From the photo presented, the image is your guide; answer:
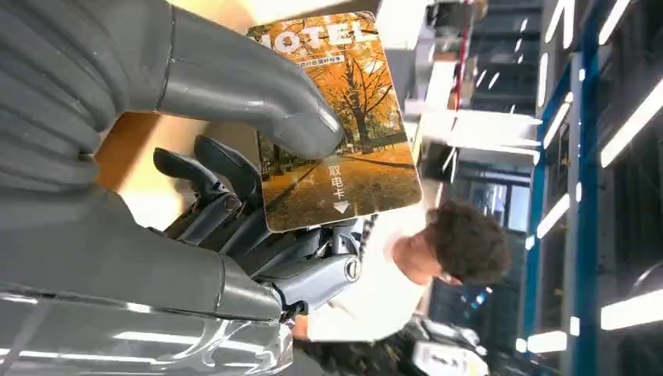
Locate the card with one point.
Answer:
(344,116)

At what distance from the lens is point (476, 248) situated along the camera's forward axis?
81.4 cm

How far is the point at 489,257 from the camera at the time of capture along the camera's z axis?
811mm

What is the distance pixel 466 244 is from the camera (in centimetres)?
82.0
